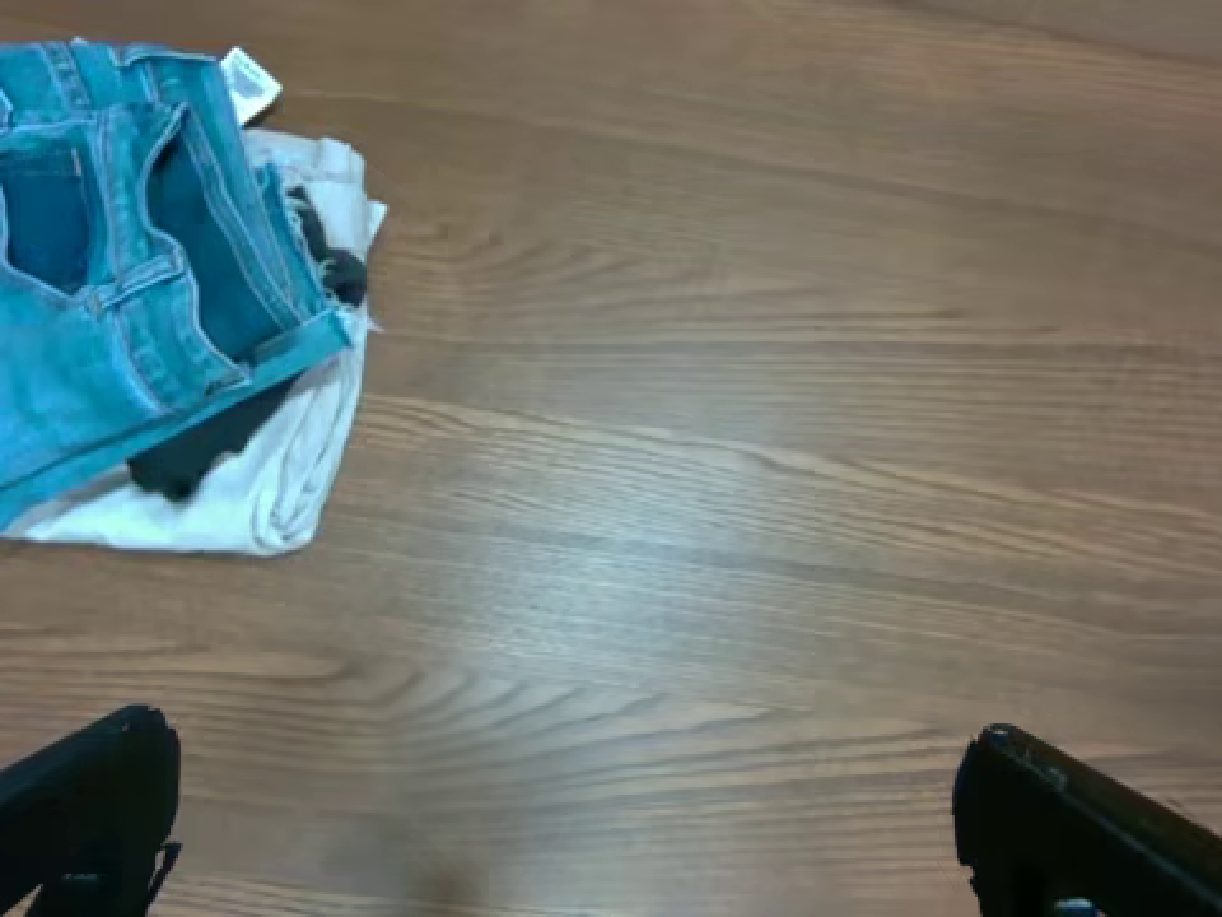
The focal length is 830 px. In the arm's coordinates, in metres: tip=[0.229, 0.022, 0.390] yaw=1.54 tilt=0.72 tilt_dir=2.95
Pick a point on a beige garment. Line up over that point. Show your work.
Beige garment: at (253, 485)
Going straight down, the gripper lands at: (470, 688)
Gap right in the picture ≈ -0.123 m
Gap up in the picture ≈ 0.104 m
Picture right, in the arm's axes = (cos(yaw), sin(yaw)) = (cos(1.54), sin(1.54)) = (0.031, 1.000)
Picture up, in the arm's axes = (-sin(yaw), cos(yaw)) = (-1.000, 0.031)
Move = gap right · picture right + gap up · picture up = -0.123 · (0.031, 1.000) + 0.104 · (-1.000, 0.031) = (-0.108, -0.120) m
New position = tip + move = (0.229, 0.022) + (-0.108, -0.120) = (0.121, -0.098) m
Length of the move = √((-0.108)² + (-0.120)²) = 0.161 m
Lined up before moving (within 0.02 m)? 0.161 ≥ 0.02, so no
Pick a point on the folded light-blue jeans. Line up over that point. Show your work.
Folded light-blue jeans: at (11, 255)
Going straight down, the gripper lands at: (470, 688)
Gap right in the picture ≈ -0.230 m
Gap up in the picture ≈ 0.197 m
Picture right, in the arm's axes = (cos(yaw), sin(yaw)) = (cos(1.54), sin(1.54)) = (0.031, 1.000)
Picture up, in the arm's axes = (-sin(yaw), cos(yaw)) = (-1.000, 0.031)
Move = gap right · picture right + gap up · picture up = -0.230 · (0.031, 1.000) + 0.197 · (-1.000, 0.031) = (-0.204, -0.224) m
New position = tip + move = (0.229, 0.022) + (-0.204, -0.224) = (0.025, -0.202) m
Length of the move = √((-0.204)² + (-0.224)²) = 0.303 m
Lined up before moving (within 0.02 m)? 0.303 ≥ 0.02, so no
